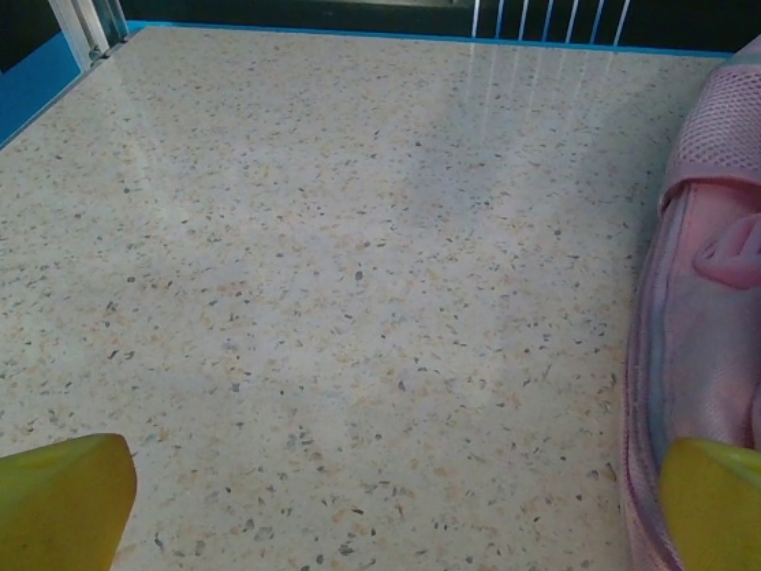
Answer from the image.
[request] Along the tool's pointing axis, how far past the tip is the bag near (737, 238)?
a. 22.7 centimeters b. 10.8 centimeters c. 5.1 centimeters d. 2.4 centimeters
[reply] b
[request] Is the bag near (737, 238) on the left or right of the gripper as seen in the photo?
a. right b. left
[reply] a
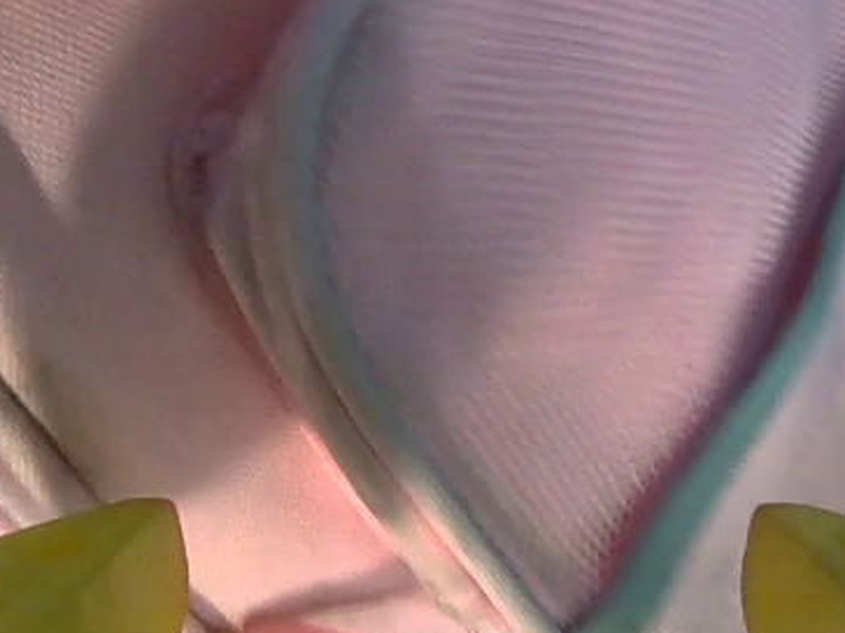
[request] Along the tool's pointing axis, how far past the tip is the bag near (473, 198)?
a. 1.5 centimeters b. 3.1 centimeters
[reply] b
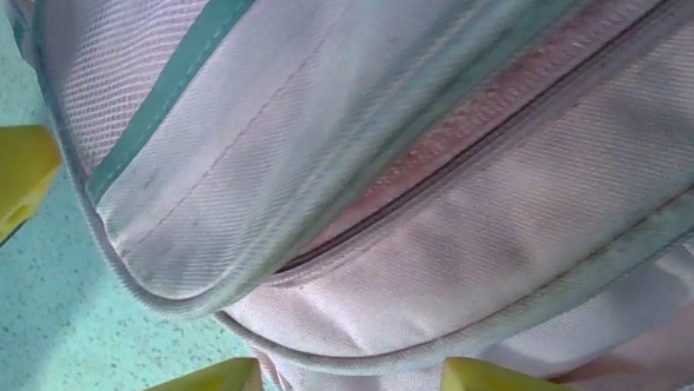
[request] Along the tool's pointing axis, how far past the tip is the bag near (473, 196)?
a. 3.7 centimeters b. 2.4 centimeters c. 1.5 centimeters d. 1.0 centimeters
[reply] a
